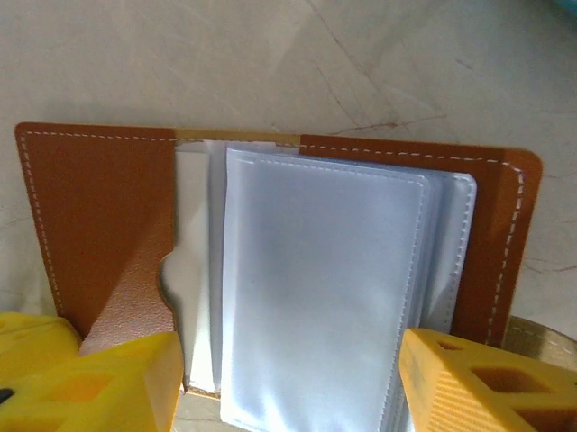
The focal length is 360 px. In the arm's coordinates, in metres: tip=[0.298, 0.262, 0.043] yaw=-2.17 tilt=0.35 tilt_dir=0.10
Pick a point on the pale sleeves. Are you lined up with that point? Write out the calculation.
Pale sleeves: at (325, 288)
Spot straight below the gripper: (297, 332)
Gap right in the image: about 0.008 m
Gap up in the image: about 0.015 m
Image right, in the arm's axes = (cos(yaw), sin(yaw)) = (cos(-2.17), sin(-2.17)) = (-0.564, -0.826)
Image up, in the arm's axes = (-sin(yaw), cos(yaw)) = (0.826, -0.564)
Move = gap right * image right + gap up * image up = 0.008 * (-0.564, -0.826) + 0.015 * (0.826, -0.564) = (0.008, -0.015) m
New position = tip + move = (0.298, 0.262) + (0.008, -0.015) = (0.306, 0.247) m
Length of the move = sqrt(0.008^2 + (-0.015)^2) = 0.017 m
Lined up (within 0.02 m)? 0.017 < 0.02, so yes
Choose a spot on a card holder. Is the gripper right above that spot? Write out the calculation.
Card holder: at (99, 216)
Spot straight below the gripper: (297, 332)
Gap right in the image: about -0.074 m
Gap up in the image: about 0.030 m
Image right, in the arm's axes = (cos(yaw), sin(yaw)) = (cos(-2.17), sin(-2.17)) = (-0.564, -0.826)
Image up, in the arm's axes = (-sin(yaw), cos(yaw)) = (0.826, -0.564)
Move = gap right * image right + gap up * image up = -0.074 * (-0.564, -0.826) + 0.030 * (0.826, -0.564) = (0.067, 0.044) m
New position = tip + move = (0.298, 0.262) + (0.067, 0.044) = (0.365, 0.306) m
Length of the move = sqrt(0.067^2 + 0.044^2) = 0.080 m
Lined up (within 0.02 m)? 0.080 >= 0.02, so no
